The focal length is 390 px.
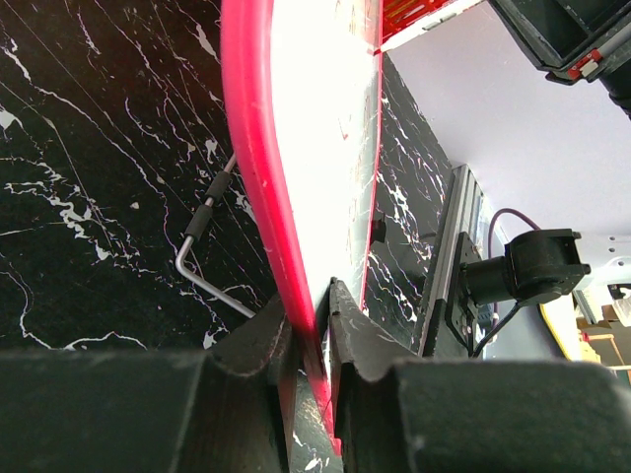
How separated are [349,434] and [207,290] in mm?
208

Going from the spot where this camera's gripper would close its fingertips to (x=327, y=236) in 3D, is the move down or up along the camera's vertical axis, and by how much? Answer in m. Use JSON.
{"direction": "up", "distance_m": 0.020}

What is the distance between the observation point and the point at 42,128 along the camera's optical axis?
0.675 feet

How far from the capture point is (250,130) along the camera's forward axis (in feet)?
0.210

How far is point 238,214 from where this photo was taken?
291 millimetres

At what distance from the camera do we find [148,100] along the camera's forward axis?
261 mm

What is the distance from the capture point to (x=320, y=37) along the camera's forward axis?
4.55 inches

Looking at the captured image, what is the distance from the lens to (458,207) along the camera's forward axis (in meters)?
0.662

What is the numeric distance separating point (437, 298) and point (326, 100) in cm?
41.9

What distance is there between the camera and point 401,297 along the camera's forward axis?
43.8cm

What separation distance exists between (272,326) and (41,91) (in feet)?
0.685

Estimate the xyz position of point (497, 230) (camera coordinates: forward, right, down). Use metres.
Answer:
(0.817, 0.385, -0.021)

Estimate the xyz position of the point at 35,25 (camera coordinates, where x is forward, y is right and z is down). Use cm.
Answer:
(21.9, -16.2, -12.4)

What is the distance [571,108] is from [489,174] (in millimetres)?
177

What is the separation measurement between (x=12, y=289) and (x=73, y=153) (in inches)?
3.19

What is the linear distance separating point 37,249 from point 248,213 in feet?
0.468

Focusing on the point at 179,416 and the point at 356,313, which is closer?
the point at 179,416

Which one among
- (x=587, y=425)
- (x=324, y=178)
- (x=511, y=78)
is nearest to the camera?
(x=587, y=425)

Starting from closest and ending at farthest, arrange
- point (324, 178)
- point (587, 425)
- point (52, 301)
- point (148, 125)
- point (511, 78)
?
point (587, 425), point (324, 178), point (52, 301), point (148, 125), point (511, 78)

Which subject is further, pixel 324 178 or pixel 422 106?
pixel 422 106

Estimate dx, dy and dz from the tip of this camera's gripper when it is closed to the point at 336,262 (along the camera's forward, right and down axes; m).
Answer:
(0.024, 0.011, -0.009)

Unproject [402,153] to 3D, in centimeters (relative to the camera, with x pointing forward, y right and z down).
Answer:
(56.3, 12.6, -12.7)

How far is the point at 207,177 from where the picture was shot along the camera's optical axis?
0.280m

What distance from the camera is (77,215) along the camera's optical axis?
206 millimetres

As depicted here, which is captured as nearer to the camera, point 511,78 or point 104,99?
point 104,99

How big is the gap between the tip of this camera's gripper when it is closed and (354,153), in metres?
0.087

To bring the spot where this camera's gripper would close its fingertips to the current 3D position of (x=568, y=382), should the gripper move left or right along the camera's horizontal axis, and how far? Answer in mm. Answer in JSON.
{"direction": "right", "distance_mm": 23}
